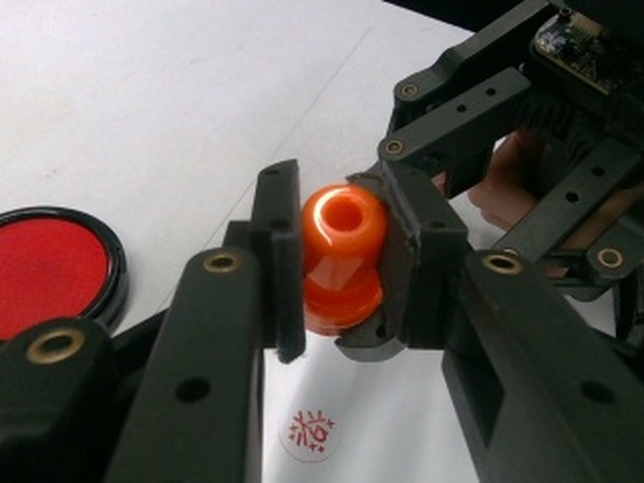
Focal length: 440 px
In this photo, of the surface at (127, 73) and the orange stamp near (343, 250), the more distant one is the surface at (127, 73).
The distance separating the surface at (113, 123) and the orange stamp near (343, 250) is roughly 20.1 cm.
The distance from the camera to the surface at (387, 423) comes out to 16.8 cm.
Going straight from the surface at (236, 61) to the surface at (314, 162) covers 11.1 cm.
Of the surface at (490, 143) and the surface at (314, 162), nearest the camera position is the surface at (490, 143).
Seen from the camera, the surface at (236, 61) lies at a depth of 30.6 cm.
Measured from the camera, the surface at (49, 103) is 24.0 cm away.
